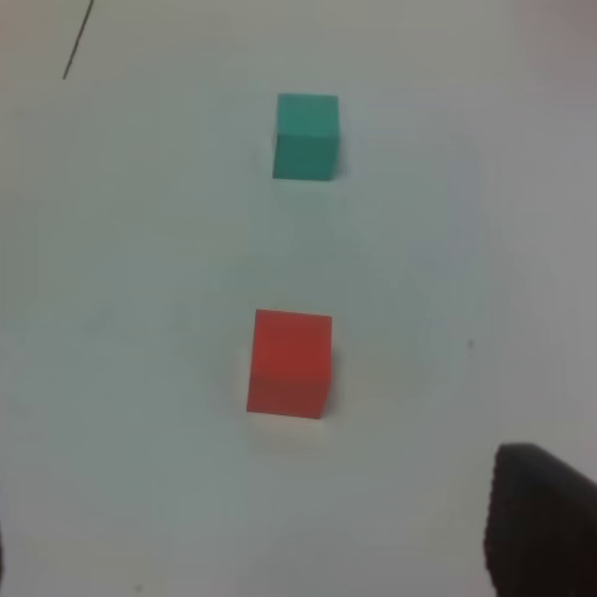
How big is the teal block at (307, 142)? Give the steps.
True size ≈ 5.7 cm
Edge pixels: (305, 180), (310, 94)
Apparent size = √((310 - 305)² + (180 - 94)²) = 86 px
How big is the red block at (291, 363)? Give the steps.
True size ≈ 5.4 cm
Edge pixels: (287, 414), (296, 314)
Apparent size = √((296 - 287)² + (414 - 314)²) = 100 px
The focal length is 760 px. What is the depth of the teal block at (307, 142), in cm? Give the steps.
Depth = focal length · true size / apparent size = 760 · 5.7 / 86 = 50.4 cm
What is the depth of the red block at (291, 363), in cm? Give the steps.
Depth = focal length · true size / apparent size = 760 · 5.4 / 100 = 41.0 cm
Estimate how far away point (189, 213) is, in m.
0.500
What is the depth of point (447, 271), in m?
0.474
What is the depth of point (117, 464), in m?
0.386
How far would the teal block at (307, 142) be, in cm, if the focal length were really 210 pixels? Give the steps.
Depth = focal length · true size / apparent size = 210 · 5.7 / 86 = 13.9 cm
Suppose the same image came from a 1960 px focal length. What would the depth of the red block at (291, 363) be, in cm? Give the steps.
Depth = focal length · true size / apparent size = 1960 · 5.4 / 100 = 105.8 cm
